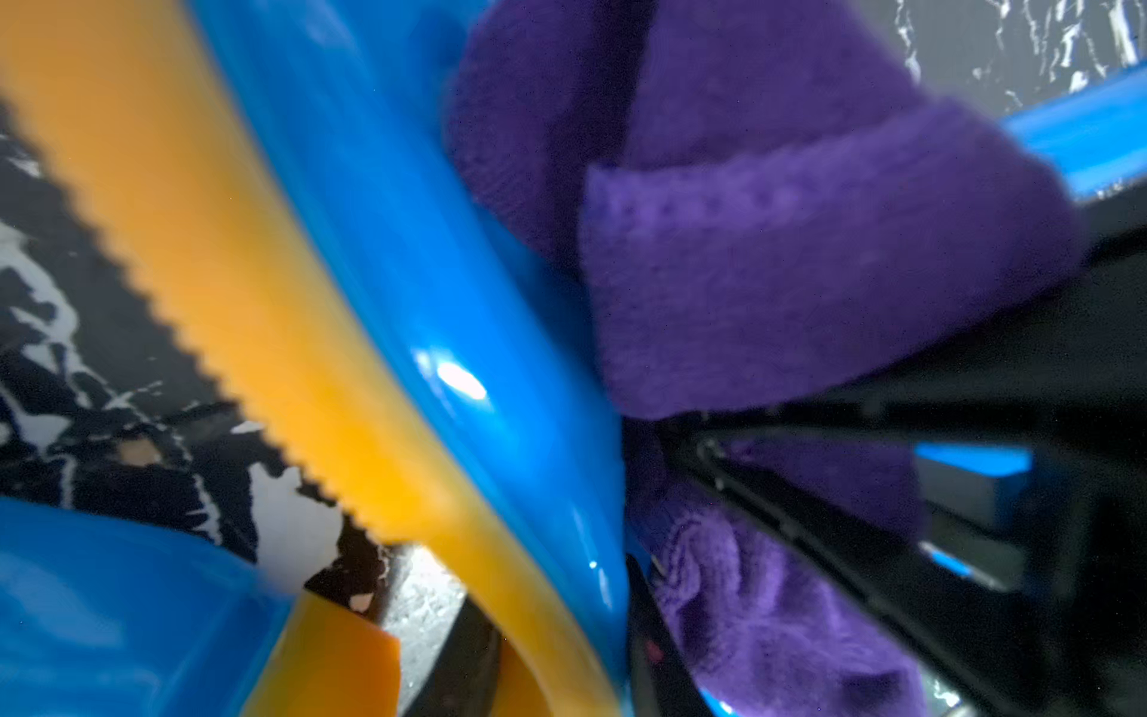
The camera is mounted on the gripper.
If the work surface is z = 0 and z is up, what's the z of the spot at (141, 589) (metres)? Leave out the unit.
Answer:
0.031
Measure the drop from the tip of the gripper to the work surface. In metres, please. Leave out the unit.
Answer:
0.034
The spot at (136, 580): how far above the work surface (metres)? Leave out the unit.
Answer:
0.030
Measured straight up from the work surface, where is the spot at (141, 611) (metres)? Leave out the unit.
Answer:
0.034
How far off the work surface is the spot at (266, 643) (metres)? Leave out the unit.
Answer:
0.034
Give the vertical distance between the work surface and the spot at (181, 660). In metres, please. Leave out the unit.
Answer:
0.040
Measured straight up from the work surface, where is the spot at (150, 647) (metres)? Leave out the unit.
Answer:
0.039
